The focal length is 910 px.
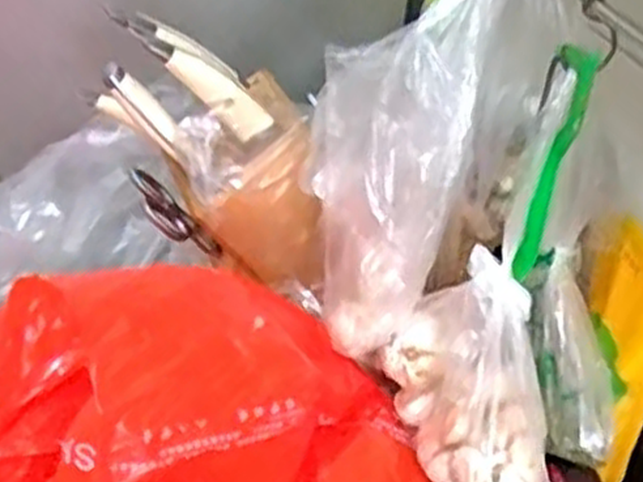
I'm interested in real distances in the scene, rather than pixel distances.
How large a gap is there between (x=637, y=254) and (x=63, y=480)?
1.324 feet

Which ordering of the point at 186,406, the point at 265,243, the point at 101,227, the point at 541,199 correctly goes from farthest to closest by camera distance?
1. the point at 101,227
2. the point at 265,243
3. the point at 541,199
4. the point at 186,406

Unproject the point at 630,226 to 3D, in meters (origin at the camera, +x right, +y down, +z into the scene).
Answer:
(0.215, -0.010, 0.629)

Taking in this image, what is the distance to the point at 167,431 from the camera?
48.2cm

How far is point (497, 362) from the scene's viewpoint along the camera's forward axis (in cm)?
57.3

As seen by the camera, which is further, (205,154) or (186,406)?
(205,154)

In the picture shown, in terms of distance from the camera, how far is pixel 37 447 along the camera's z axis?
1.814 feet

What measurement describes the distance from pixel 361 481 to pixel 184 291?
7.54 inches

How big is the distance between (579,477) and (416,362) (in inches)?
5.94

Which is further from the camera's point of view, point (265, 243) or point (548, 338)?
point (265, 243)

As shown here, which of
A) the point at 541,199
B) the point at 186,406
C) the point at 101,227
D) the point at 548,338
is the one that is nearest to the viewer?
the point at 186,406

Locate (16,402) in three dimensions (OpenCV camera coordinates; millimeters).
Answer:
(-181, 96, 541)

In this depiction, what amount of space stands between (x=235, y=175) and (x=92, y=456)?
0.25 m

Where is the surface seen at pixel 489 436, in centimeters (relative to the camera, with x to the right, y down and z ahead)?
(10.4, 12.1, 56.9)

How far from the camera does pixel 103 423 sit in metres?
0.46

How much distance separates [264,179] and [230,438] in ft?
0.72

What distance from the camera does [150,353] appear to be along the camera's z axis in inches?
18.93

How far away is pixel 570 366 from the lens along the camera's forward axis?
23.91 inches

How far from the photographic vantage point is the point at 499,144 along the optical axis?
1.906 feet

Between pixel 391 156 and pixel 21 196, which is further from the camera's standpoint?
pixel 21 196

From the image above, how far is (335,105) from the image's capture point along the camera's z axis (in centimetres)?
58.7

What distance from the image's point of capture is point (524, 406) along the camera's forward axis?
1.934 feet

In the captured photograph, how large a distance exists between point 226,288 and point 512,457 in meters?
0.21
